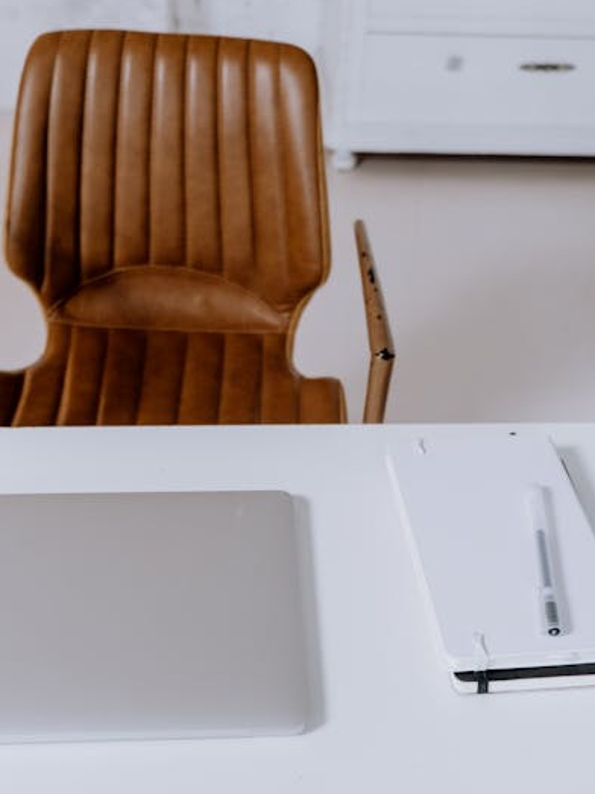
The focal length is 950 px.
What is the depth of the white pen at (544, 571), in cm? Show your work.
Edges: (536, 486), (554, 637)
Physical size across the view ≈ 13.6 cm
Apparent size = √((554 - 536)² + (637 - 486)²) = 152 px
Distance from the camera = focal length · physical size / apparent size = 950 · 13.6 / 152 = 85.0 cm
